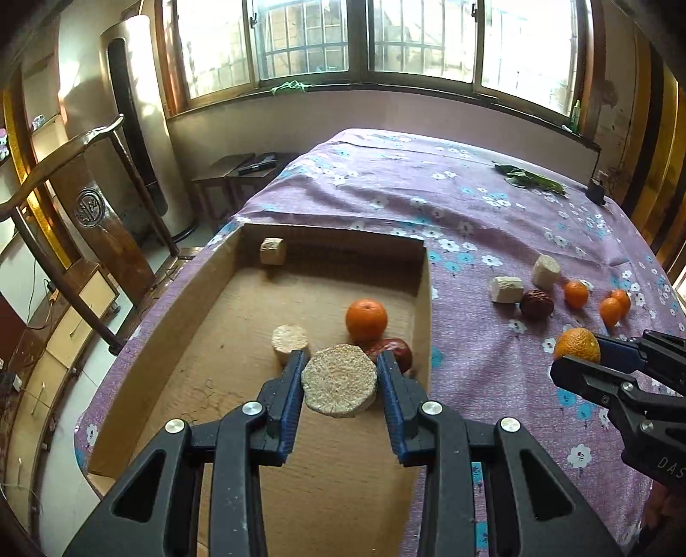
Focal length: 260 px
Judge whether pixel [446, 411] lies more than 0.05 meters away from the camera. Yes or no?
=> yes
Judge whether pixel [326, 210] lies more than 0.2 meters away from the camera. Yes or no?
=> yes
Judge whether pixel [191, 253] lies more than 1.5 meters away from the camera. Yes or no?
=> no
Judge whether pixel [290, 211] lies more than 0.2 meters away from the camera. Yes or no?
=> yes
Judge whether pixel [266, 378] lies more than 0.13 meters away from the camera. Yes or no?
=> yes
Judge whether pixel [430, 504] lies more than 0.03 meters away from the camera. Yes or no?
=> yes
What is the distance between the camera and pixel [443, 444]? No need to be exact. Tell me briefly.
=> Judging by eye, pixel [443, 444] is 0.06 meters from the camera.
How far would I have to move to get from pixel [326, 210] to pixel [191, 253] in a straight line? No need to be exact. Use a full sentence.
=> Taking depth into account, pixel [326, 210] and pixel [191, 253] are 0.61 meters apart.
